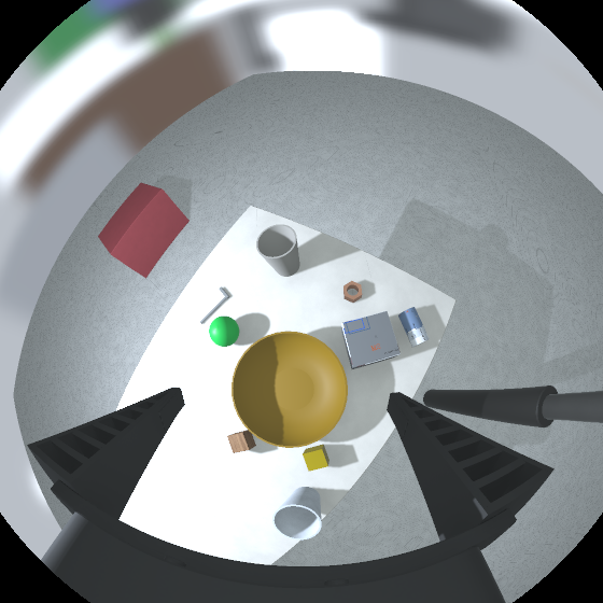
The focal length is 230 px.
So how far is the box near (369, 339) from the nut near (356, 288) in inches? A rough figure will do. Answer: 4
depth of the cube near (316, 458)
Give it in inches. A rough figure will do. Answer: 12
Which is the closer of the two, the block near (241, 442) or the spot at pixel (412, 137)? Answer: block near (241, 442)
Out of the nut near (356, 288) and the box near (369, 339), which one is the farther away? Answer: nut
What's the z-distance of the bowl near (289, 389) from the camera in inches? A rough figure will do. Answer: 15
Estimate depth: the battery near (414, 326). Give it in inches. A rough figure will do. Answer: 13
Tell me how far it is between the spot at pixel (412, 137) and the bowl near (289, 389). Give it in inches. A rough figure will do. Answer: 93
